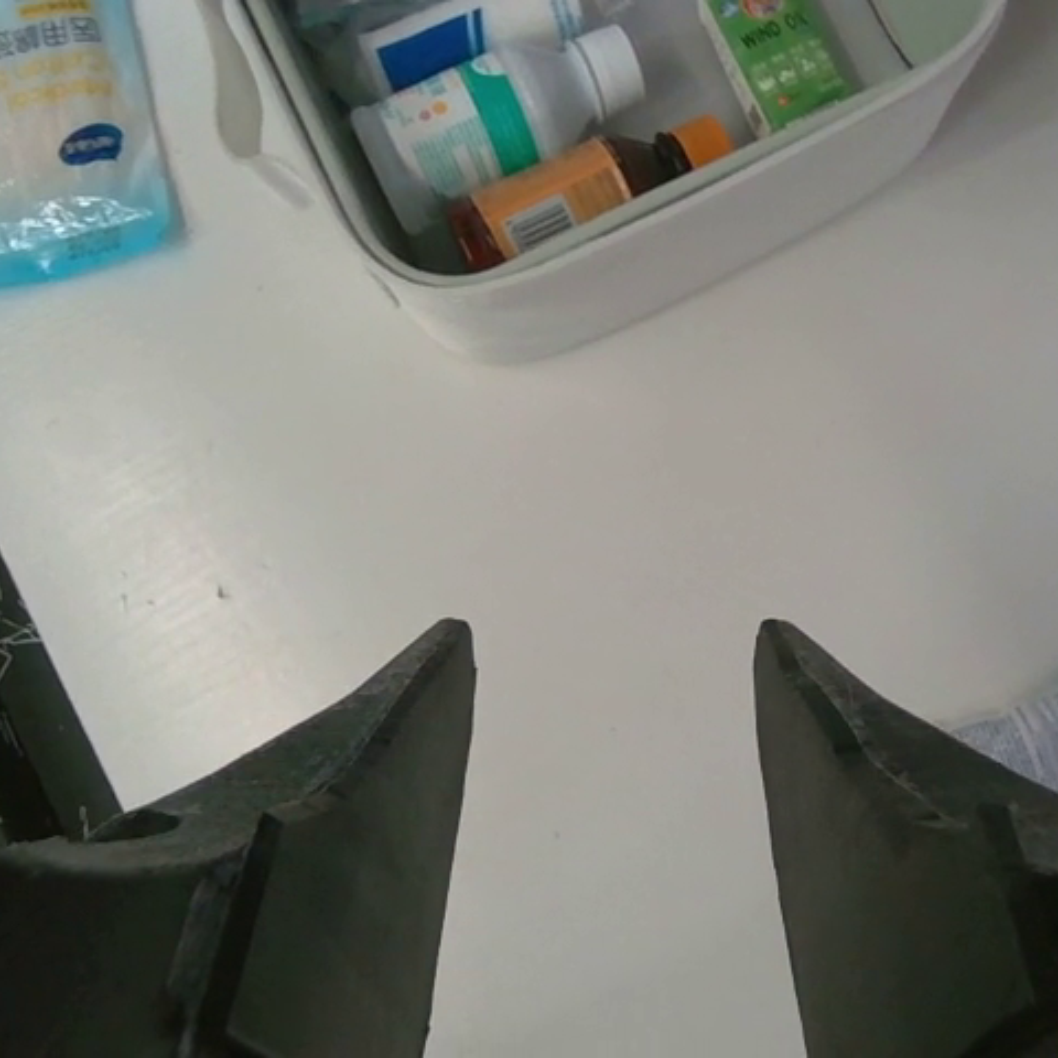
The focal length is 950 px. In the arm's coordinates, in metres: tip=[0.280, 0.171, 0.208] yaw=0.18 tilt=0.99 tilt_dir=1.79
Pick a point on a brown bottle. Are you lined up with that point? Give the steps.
Brown bottle: pixel (514, 214)
Going straight down, the gripper lands at: (646, 631)
Error right in the image ≈ -0.041 m
Error up in the image ≈ 0.137 m
Image right, in the arm's axes = (cos(yaw), sin(yaw)) = (cos(0.18), sin(0.18)) = (0.984, 0.179)
Image up, in the arm's axes = (-sin(yaw), cos(yaw)) = (-0.179, 0.984)
Move = error right × image right + error up × image up = -0.041 × (0.984, 0.179) + 0.137 × (-0.179, 0.984) = (-0.065, 0.127) m
New position = tip + move = (0.280, 0.171) + (-0.065, 0.127) = (0.215, 0.298) m
Distance to move = √((-0.065)² + 0.127²) = 0.143 m
Lined up (within 0.02 m)? 0.143 ≥ 0.02, so no
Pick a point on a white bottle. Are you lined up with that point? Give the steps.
White bottle: pixel (494, 115)
Going straight down, the gripper lands at: (646, 631)
Error right in the image ≈ -0.049 m
Error up in the image ≈ 0.174 m
Image right, in the arm's axes = (cos(yaw), sin(yaw)) = (cos(0.18), sin(0.18)) = (0.984, 0.179)
Image up, in the arm's axes = (-sin(yaw), cos(yaw)) = (-0.179, 0.984)
Move = error right × image right + error up × image up = -0.049 × (0.984, 0.179) + 0.174 × (-0.179, 0.984) = (-0.079, 0.162) m
New position = tip + move = (0.280, 0.171) + (-0.079, 0.162) = (0.201, 0.333) m
Distance to move = √((-0.079)² + 0.162²) = 0.180 m
Lined up (within 0.02 m)? 0.180 ≥ 0.02, so no
